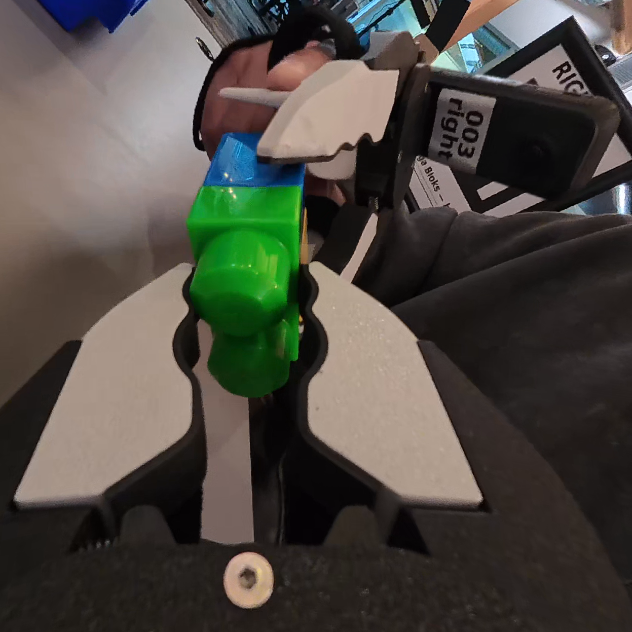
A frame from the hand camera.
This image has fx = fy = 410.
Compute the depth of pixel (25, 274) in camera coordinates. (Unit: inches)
6.3 in
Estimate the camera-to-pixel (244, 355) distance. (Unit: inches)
4.7 in
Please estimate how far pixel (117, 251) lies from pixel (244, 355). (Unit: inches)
5.7 in
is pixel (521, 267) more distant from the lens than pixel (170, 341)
Yes
